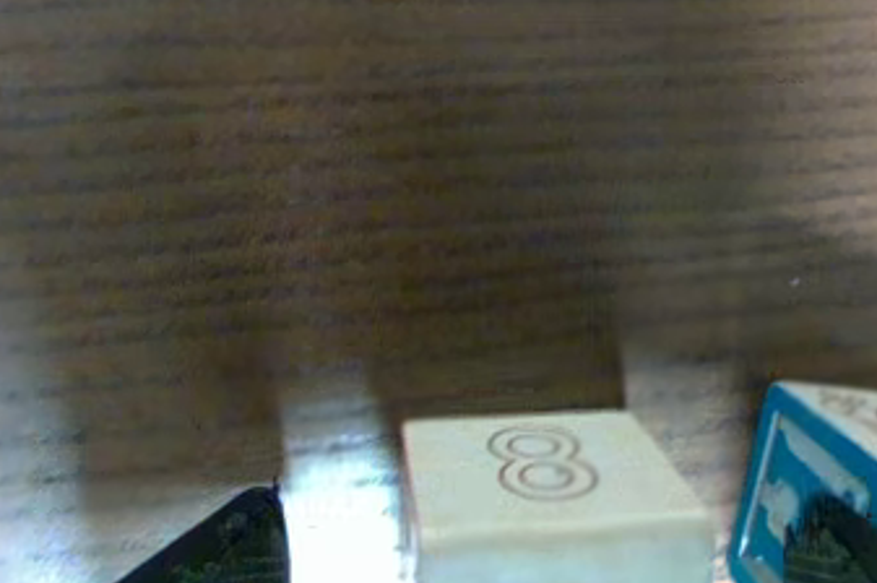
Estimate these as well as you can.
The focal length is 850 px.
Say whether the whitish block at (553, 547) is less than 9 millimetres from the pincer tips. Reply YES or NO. NO
